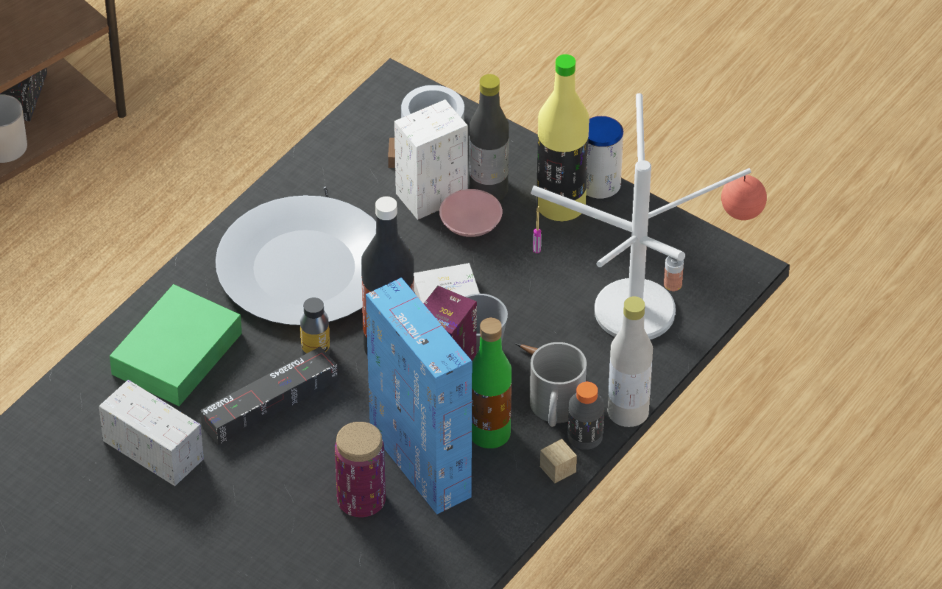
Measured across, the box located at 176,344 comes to 0.17 meters.
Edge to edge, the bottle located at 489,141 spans 0.06 meters.
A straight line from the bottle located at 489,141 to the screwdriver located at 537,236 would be 0.20 meters long.
